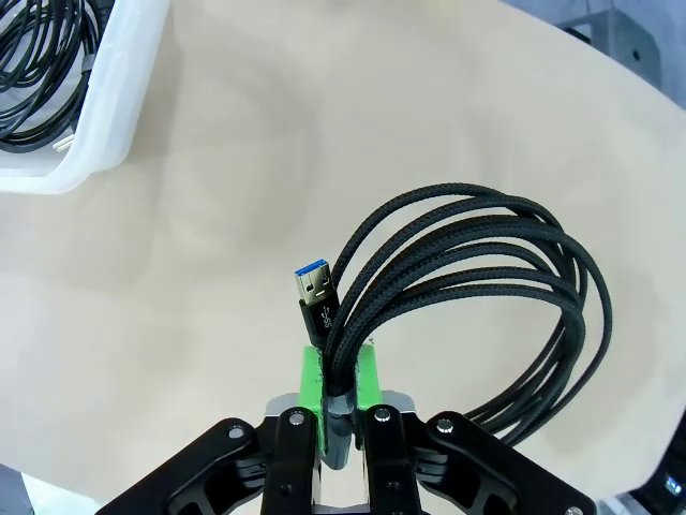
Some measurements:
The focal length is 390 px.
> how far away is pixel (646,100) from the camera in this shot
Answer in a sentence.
From the lens, pixel (646,100) is about 334mm away.
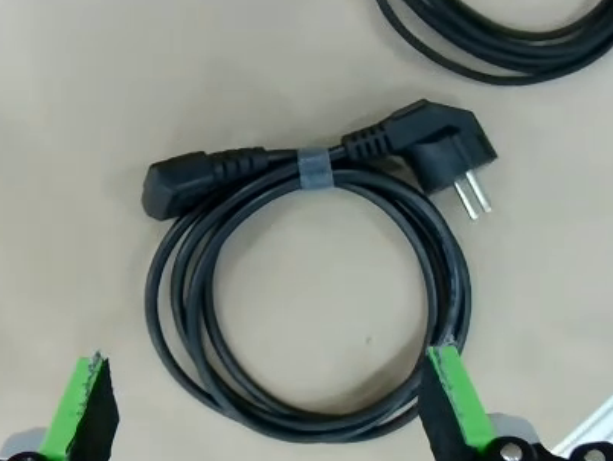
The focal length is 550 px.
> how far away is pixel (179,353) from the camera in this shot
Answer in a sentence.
From the lens, pixel (179,353) is about 274mm away.
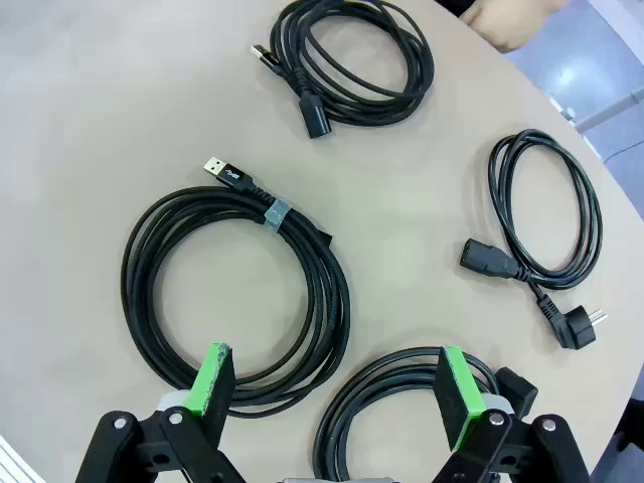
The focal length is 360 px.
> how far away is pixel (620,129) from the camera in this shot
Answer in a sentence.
From the lens, pixel (620,129) is about 1485mm away.
